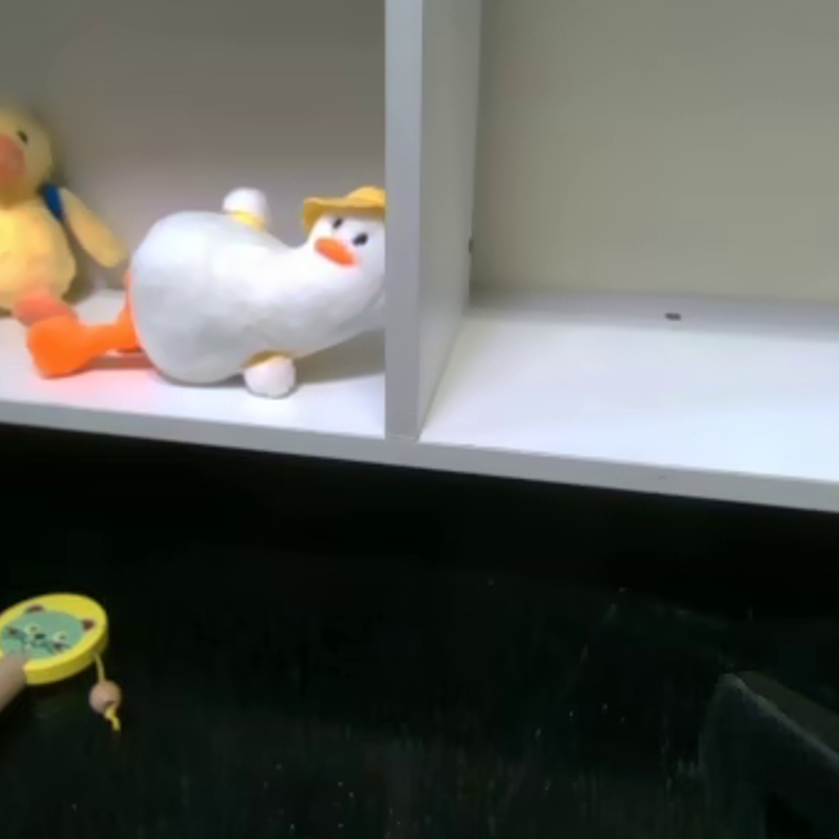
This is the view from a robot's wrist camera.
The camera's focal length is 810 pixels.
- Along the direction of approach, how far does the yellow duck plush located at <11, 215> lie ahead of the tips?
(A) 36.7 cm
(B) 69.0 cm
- (A) 36.7 cm
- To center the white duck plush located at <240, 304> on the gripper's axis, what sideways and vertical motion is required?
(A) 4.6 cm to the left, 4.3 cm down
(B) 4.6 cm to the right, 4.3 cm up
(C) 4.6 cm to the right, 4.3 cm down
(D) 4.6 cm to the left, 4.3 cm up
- (A) 4.6 cm to the left, 4.3 cm down
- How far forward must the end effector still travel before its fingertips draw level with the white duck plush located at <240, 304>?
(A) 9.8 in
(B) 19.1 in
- (A) 9.8 in
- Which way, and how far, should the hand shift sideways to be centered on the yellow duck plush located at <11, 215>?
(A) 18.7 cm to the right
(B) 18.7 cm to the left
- (B) 18.7 cm to the left
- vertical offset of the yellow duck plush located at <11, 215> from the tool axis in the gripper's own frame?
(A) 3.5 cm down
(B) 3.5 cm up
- (A) 3.5 cm down
